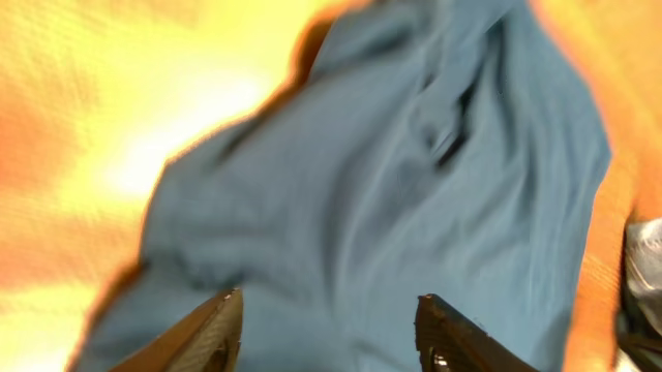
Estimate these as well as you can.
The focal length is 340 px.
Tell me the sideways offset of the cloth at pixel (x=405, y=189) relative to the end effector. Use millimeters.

73 millimeters right

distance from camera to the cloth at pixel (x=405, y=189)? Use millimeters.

333 millimeters

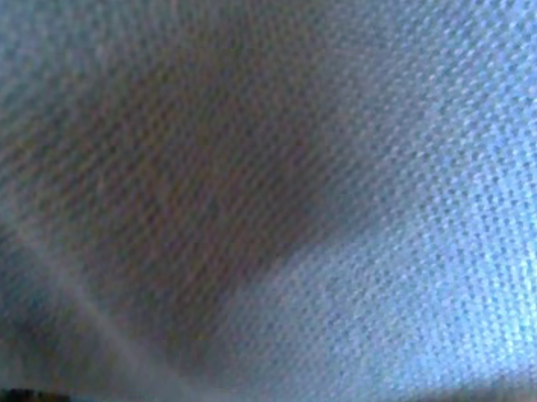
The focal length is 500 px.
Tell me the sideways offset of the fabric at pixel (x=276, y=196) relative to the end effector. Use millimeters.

7 millimeters right

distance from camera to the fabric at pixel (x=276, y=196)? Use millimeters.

62 millimeters

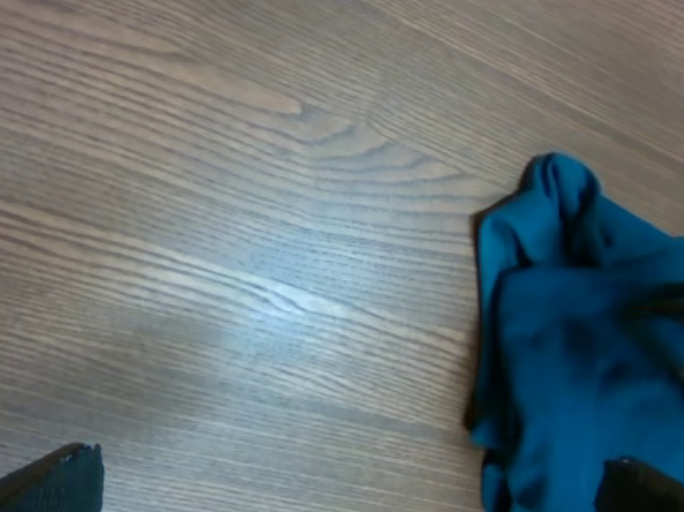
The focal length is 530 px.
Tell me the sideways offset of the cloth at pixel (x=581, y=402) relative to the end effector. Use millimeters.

158 millimeters right

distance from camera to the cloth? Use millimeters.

365 millimeters

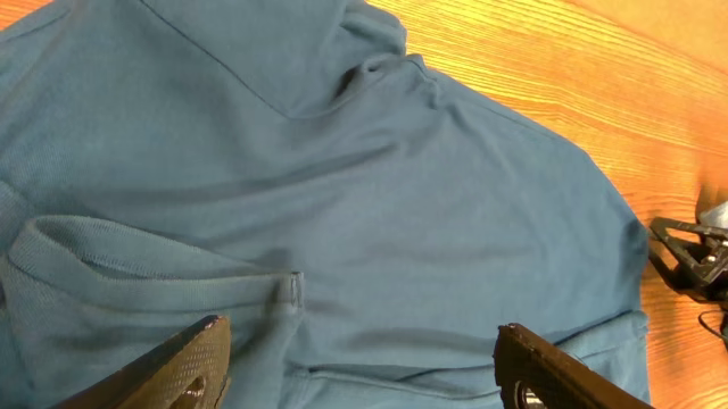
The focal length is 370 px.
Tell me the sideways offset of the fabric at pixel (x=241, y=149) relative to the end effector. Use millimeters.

88 millimeters left

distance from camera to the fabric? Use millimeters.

264 millimeters

